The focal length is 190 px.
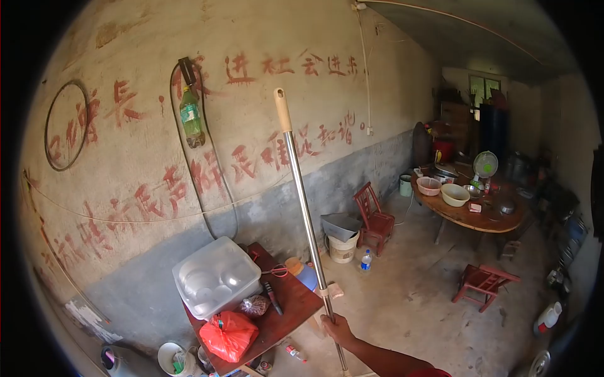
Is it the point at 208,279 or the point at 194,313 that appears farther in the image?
the point at 208,279

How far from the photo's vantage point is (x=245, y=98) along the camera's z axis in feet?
3.299

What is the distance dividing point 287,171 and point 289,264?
0.650 meters

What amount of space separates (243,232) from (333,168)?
958mm

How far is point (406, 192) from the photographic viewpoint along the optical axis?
2.833 metres

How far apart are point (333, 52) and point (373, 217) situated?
5.484ft

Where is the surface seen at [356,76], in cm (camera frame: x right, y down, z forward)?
(42.3, -112.6, 158.0)

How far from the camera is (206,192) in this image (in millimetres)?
990

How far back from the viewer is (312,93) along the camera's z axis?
52.62 inches

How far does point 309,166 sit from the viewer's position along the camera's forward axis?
4.899ft

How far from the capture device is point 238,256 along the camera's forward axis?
916 millimetres

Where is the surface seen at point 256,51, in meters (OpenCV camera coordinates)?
(-0.352, -0.885, 0.926)

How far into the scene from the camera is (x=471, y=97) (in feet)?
11.193

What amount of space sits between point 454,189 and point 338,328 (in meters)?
1.768

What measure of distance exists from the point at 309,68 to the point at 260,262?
1416mm

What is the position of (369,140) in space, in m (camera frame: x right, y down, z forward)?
(0.619, -0.586, 2.007)

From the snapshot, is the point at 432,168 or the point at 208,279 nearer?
the point at 208,279

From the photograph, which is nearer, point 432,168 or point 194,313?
point 194,313

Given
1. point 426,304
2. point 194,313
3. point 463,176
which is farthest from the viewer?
point 463,176

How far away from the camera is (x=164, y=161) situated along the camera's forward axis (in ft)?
2.535

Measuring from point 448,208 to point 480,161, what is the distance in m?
0.745

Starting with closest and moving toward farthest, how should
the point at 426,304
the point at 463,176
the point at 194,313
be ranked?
the point at 194,313 < the point at 426,304 < the point at 463,176

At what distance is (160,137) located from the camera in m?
0.735
